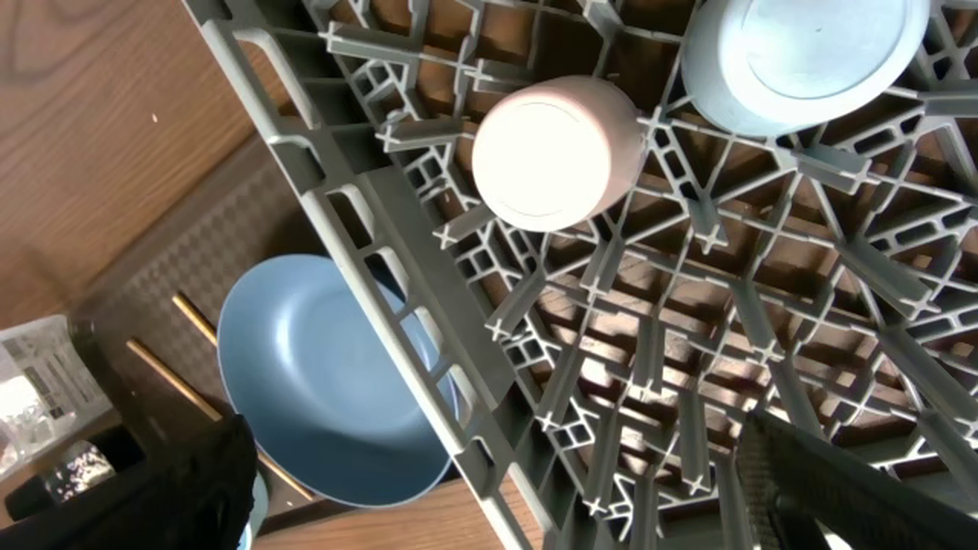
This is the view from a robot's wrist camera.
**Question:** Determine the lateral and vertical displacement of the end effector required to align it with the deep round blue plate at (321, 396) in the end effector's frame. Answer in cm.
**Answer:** Move 14.0 centimeters left and 19.9 centimeters down.

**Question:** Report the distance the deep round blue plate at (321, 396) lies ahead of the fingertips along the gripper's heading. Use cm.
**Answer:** 26.6 centimeters or so.

